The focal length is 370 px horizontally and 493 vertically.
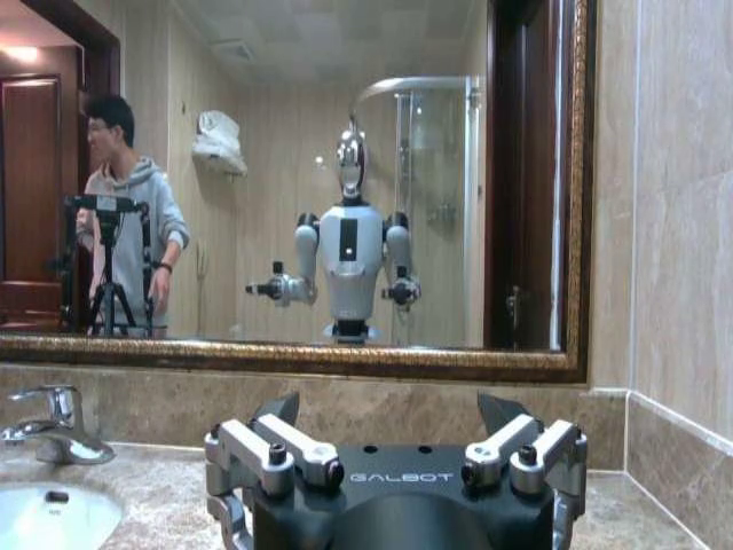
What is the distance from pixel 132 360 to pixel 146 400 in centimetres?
7.2

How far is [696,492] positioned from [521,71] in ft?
4.649

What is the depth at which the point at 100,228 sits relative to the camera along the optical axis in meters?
1.514

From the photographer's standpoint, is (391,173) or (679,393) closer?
(679,393)

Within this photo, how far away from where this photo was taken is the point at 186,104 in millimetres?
2257

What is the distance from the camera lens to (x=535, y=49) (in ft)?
4.892

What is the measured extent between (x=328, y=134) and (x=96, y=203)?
5.750ft

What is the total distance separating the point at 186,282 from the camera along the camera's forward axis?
90.55 inches

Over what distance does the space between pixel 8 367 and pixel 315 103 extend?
97.42 inches

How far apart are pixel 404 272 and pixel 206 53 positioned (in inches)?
76.70

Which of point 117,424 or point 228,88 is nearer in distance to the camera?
point 117,424

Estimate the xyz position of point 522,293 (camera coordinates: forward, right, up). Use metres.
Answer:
(1.612, 0.655, -0.026)

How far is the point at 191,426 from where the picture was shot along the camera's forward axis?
2.622 feet

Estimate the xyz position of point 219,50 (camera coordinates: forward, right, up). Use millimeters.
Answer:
(2573, -1056, 1224)

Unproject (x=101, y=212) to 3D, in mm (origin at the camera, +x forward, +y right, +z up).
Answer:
(1482, -1082, 221)

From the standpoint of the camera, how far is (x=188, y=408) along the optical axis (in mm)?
799

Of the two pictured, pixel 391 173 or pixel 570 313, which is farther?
pixel 391 173

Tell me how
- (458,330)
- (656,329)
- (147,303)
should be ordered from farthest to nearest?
(458,330)
(147,303)
(656,329)

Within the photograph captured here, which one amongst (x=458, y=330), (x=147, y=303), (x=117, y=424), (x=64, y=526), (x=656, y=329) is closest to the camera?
(x=64, y=526)

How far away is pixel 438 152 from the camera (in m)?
2.449

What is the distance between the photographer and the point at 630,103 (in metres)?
0.751

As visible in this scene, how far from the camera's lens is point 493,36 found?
1710 millimetres

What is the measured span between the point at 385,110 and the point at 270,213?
3.571 ft
